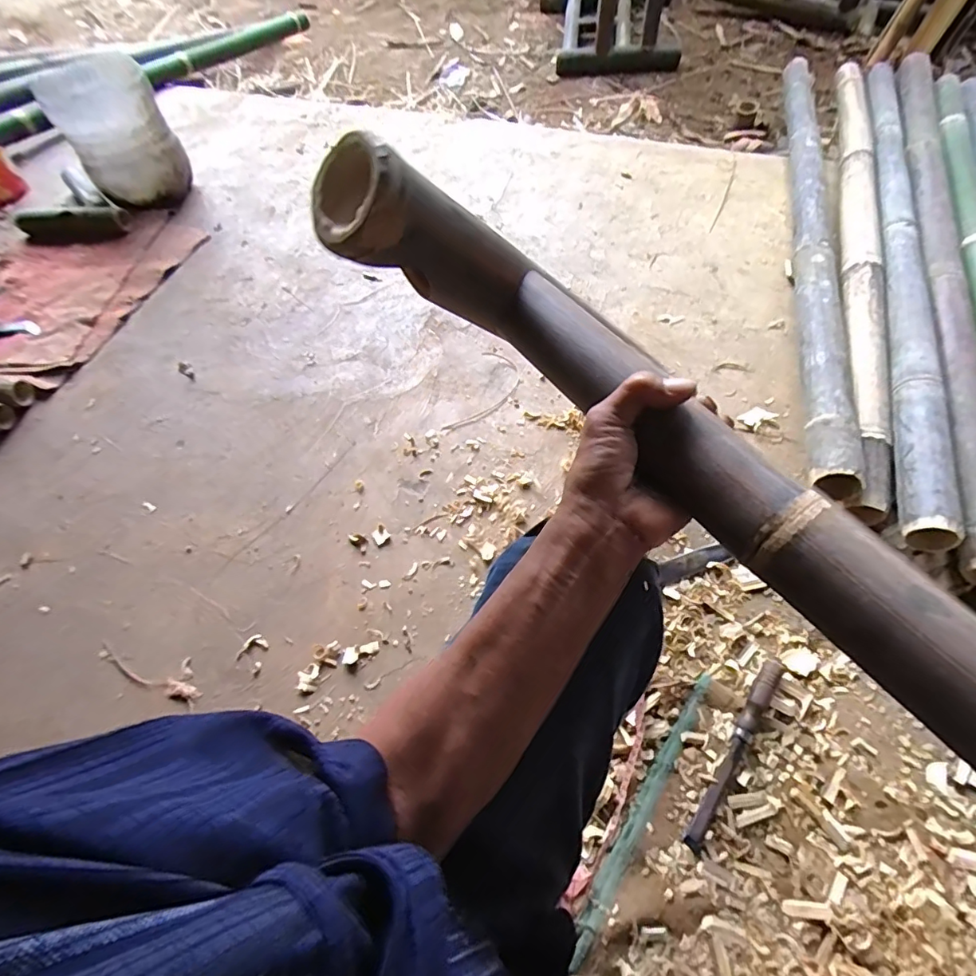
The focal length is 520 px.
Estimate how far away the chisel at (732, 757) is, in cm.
64.1
